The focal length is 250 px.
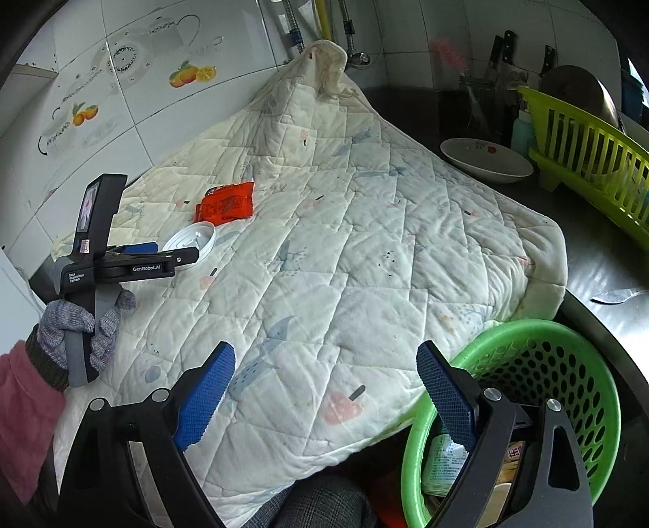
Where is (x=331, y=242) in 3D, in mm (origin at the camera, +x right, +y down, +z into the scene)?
(8, -38, 278)

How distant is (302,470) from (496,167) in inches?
21.21

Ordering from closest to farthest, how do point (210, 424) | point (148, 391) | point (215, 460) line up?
point (215, 460), point (210, 424), point (148, 391)

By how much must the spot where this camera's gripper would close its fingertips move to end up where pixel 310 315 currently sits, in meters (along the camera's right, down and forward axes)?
(-0.013, -0.002, 0.089)

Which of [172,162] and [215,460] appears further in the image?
[172,162]

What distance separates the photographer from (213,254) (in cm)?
31.3

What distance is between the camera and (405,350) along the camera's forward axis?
0.591 ft

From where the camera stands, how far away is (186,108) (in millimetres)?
367

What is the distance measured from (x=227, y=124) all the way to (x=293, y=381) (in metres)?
0.488

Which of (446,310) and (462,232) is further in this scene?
(462,232)

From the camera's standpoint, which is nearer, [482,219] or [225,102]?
[482,219]

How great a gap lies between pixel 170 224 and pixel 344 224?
341 mm

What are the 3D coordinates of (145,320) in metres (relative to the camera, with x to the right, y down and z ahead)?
(-0.228, 0.056, 0.255)

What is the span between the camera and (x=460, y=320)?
0.186m

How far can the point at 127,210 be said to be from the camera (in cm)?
38.1

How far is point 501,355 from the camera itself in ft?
0.725

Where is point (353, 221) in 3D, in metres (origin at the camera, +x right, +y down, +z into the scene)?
(0.036, -0.066, 0.298)

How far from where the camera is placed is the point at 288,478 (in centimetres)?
15.1

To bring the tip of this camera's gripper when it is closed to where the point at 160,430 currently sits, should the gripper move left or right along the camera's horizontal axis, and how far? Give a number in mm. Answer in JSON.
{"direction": "left", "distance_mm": 49}

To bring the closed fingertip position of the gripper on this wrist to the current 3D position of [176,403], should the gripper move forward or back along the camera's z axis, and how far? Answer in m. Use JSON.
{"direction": "back", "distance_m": 0.064}

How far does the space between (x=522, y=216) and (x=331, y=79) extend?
0.387 m

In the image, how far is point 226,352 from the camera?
0.342ft

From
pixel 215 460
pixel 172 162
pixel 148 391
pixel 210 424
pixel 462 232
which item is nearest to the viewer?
pixel 215 460

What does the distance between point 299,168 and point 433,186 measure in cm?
24.7

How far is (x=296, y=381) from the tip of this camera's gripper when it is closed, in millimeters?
70

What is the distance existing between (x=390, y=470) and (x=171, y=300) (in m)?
0.424

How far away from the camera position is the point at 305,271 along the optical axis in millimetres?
257
